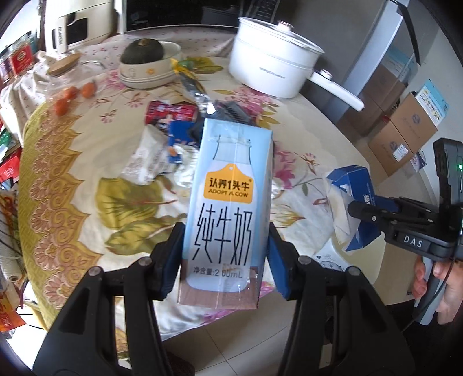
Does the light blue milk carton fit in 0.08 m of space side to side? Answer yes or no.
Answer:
yes
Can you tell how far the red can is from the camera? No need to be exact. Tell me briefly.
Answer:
Along the camera's viewing axis, the red can is 0.25 m out.
